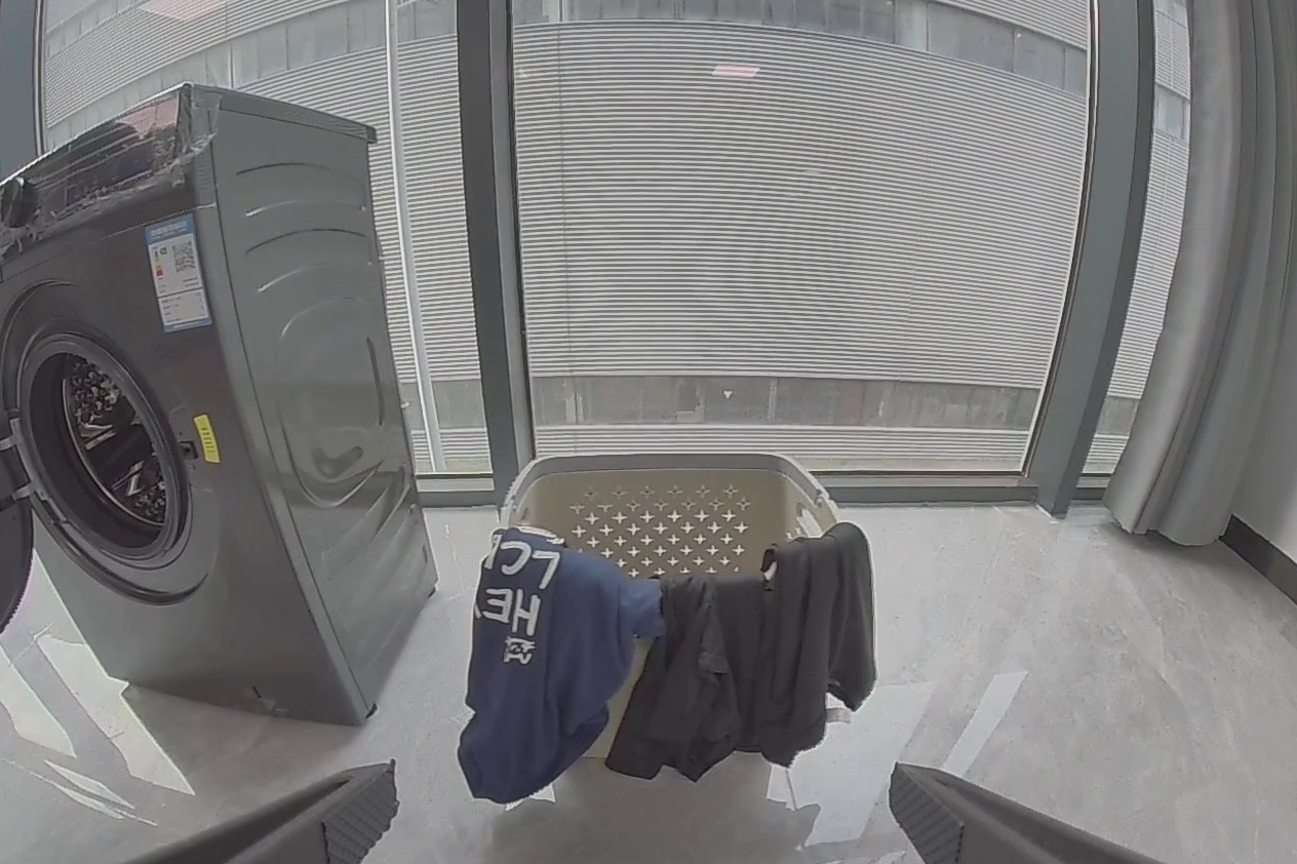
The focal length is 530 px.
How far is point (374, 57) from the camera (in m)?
0.880
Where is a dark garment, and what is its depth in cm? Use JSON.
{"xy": [747, 659], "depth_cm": 55.2}
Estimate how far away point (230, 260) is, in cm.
43.0
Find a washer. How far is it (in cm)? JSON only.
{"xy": [166, 298], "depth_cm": 41.0}
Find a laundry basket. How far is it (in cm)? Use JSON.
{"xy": [652, 516], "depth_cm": 78.1}
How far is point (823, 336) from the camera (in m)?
1.228
